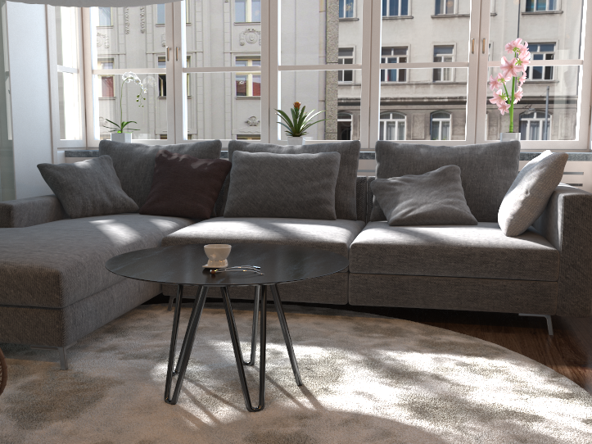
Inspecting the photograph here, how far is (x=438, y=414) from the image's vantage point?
2.35 m

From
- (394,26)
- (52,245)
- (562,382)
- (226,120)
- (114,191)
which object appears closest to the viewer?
(562,382)

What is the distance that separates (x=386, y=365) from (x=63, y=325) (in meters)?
1.27

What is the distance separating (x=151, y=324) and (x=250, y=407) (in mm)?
1213

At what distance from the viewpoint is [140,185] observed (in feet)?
14.7

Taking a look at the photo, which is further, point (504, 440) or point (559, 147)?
point (559, 147)

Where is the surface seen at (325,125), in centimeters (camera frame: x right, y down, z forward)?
(240, -789, 5993)

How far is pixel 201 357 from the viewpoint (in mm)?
2919

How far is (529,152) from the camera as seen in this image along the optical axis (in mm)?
4506

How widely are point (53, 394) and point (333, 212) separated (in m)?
2.05

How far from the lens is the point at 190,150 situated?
178 inches

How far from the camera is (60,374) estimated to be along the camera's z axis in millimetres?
2703

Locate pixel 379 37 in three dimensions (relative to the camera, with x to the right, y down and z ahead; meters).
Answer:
(0.55, -1.21, 4.82)

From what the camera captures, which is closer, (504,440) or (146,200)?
(504,440)

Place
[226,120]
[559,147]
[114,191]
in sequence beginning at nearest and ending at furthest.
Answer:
[114,191], [559,147], [226,120]

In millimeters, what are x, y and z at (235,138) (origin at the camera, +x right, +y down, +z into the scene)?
(-5225, -7130, 62345)

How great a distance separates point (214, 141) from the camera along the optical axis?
4.53 meters

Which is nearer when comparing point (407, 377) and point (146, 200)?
point (407, 377)

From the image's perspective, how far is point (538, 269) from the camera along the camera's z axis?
3315 mm

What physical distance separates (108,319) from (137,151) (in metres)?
1.71

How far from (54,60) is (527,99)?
53971mm

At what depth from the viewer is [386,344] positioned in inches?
124

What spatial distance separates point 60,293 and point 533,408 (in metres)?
1.74
